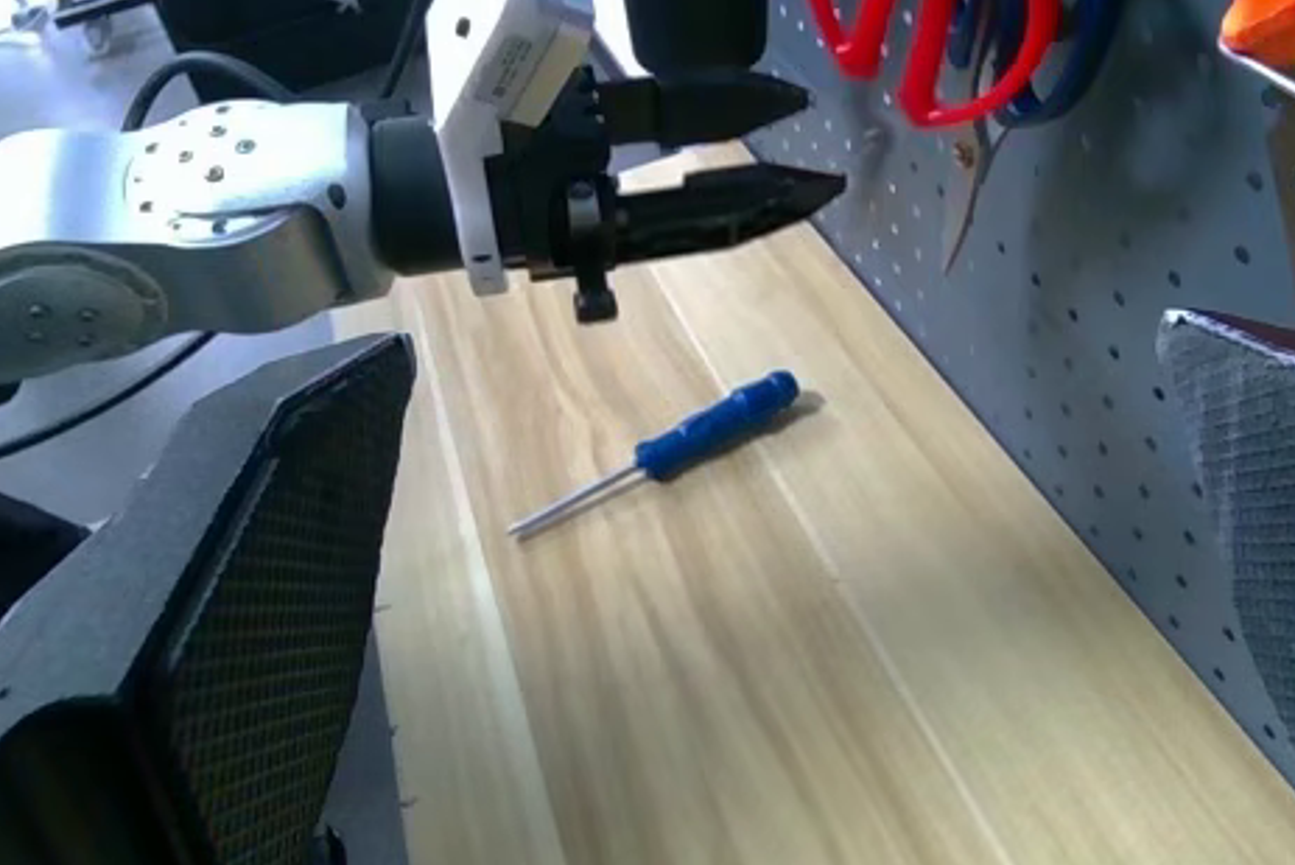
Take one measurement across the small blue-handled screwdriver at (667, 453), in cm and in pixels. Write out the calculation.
Actual size: about 15.0 cm
Endpoints: (518, 536), (795, 384)
Apparent size = sqrt((795 - 518)^2 + (536 - 384)^2) = 316 px
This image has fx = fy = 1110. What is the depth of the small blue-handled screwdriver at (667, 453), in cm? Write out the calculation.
Distance = focal length * actual size / apparent size = 1110 * 15.0 / 316 = 52.7 cm
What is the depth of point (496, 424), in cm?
57.4
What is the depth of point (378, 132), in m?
0.343
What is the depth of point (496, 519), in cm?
52.2
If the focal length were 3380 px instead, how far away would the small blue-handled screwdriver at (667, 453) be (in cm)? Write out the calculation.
Distance = focal length * actual size / apparent size = 3380 * 15.0 / 316 = 160.4 cm
